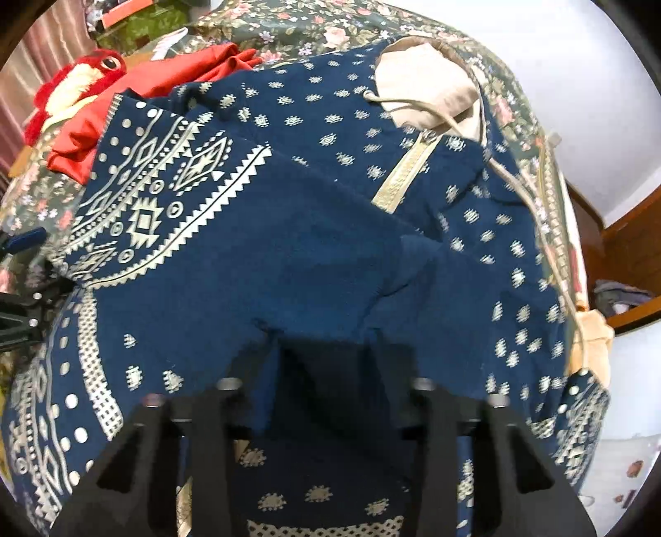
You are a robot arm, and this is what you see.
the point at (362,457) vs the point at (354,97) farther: the point at (354,97)
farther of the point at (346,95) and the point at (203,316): the point at (346,95)
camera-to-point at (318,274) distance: 123 mm
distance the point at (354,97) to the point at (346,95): 6 mm
